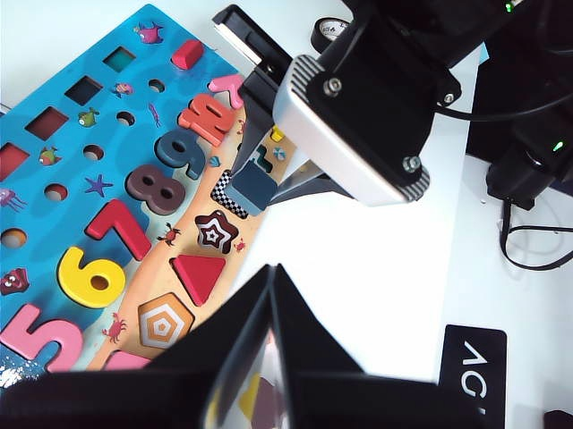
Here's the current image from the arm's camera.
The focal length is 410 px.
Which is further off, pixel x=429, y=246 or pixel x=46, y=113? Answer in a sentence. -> Depth comparison of pixel x=429, y=246 and pixel x=46, y=113: the farther is pixel x=429, y=246.
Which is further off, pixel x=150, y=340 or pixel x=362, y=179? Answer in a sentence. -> Depth comparison of pixel x=150, y=340 and pixel x=362, y=179: the farther is pixel x=150, y=340.
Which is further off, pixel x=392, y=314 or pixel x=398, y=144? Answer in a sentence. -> Depth comparison of pixel x=392, y=314 and pixel x=398, y=144: the farther is pixel x=392, y=314.
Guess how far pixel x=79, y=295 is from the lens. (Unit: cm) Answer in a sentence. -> Pixel x=79, y=295 sits 21.4 centimeters from the camera.
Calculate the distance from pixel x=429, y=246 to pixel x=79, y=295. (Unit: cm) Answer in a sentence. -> From pixel x=429, y=246 to pixel x=79, y=295 it is 26.8 centimeters.
